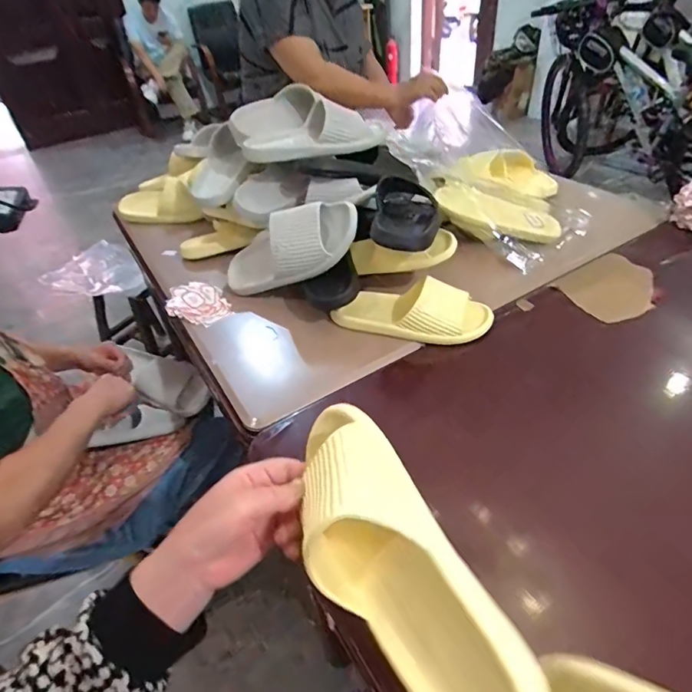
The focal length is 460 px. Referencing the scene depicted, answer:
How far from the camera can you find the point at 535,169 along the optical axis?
1.117m

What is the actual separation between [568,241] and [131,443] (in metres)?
0.915

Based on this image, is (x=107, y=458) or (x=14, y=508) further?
(x=107, y=458)

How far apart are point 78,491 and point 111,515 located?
0.257 feet

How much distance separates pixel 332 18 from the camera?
50.85 inches

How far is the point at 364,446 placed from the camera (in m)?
0.367

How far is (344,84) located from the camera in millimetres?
1291

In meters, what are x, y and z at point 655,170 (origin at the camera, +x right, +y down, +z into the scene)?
(1.574, -0.891, 2.336)

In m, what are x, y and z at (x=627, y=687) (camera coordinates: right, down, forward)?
(0.176, 0.214, 0.287)

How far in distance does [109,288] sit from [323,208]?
3.406ft

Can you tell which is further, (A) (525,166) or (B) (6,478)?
(A) (525,166)

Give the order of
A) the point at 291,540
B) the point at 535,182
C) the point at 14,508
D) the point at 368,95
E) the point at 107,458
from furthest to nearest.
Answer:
the point at 368,95, the point at 535,182, the point at 107,458, the point at 14,508, the point at 291,540

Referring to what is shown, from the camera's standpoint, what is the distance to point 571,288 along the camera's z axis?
31.37 inches

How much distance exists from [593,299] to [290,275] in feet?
1.668

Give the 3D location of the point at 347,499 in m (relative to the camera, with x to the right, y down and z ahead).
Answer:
(0.001, 0.106, 0.318)

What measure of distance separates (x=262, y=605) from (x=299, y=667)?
6.51 inches

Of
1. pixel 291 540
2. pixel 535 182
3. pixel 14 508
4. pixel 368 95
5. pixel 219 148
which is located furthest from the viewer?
pixel 368 95

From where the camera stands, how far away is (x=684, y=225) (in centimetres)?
91.5

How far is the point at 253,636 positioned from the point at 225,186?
1035mm

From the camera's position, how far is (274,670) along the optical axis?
1.065m

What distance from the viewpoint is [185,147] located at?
1111mm

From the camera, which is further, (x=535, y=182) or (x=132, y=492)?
(x=535, y=182)

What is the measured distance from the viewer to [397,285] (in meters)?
0.847
